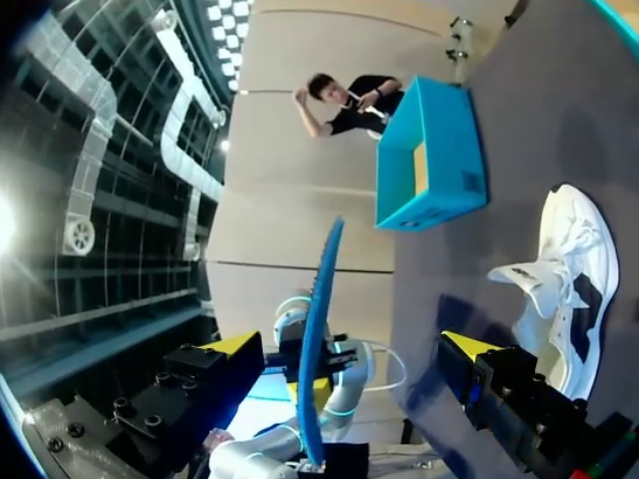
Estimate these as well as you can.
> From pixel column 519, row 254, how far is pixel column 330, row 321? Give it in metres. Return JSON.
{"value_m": 1.67}
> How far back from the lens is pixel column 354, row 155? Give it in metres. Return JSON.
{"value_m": 1.88}
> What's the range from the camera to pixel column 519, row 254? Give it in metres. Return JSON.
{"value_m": 0.31}
